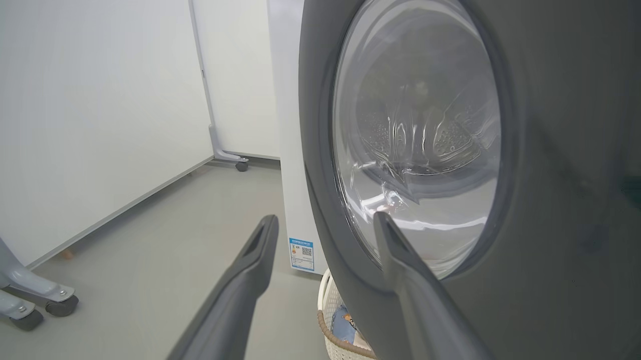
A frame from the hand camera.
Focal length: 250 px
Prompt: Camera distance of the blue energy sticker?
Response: Roughly 666 millimeters

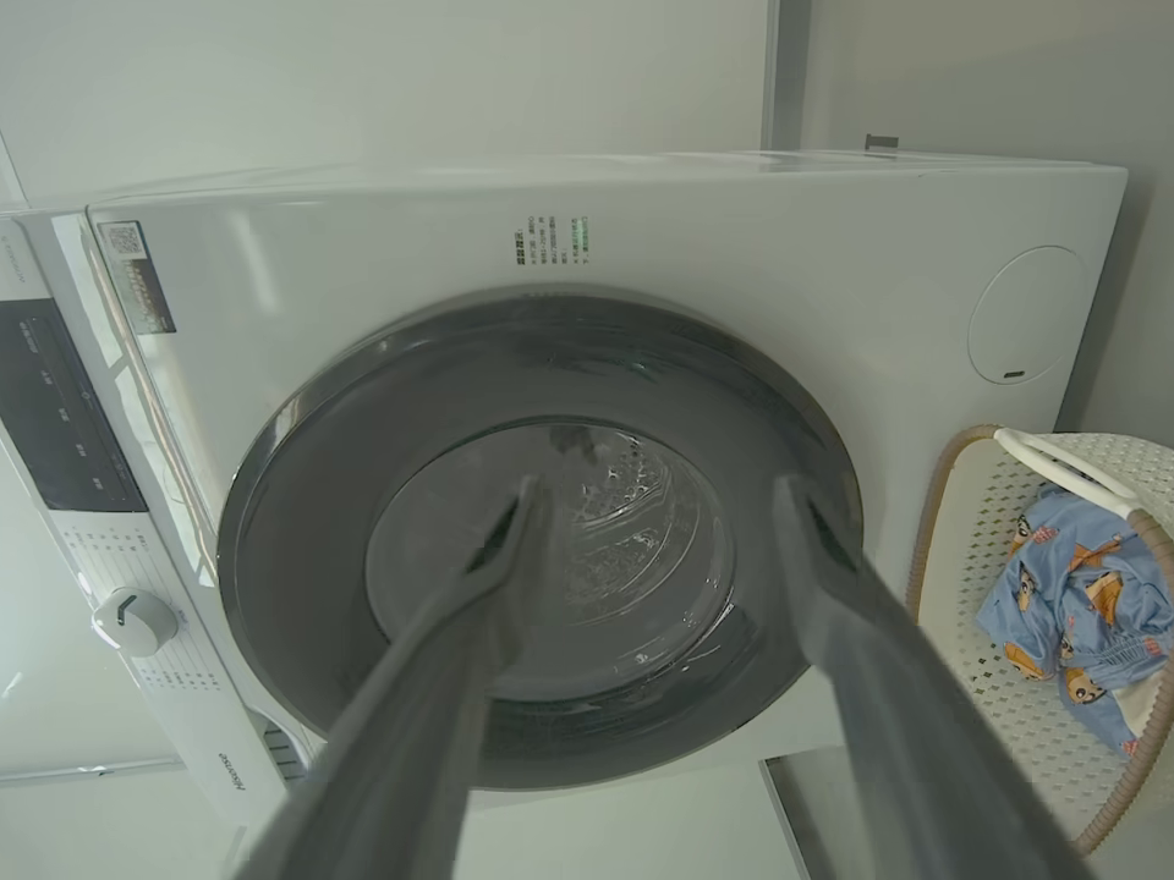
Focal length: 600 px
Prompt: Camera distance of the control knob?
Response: Roughly 433 millimeters

